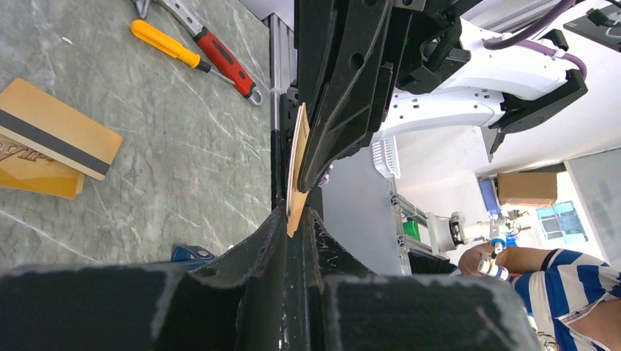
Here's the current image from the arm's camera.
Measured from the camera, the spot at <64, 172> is 24.8 cm away.
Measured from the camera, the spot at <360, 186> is 76.3 cm away.
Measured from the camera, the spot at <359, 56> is 18.2 cm away.
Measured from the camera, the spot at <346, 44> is 18.0 cm away.
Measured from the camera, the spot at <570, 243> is 215.4 cm away.
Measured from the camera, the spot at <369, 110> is 22.0 cm away.
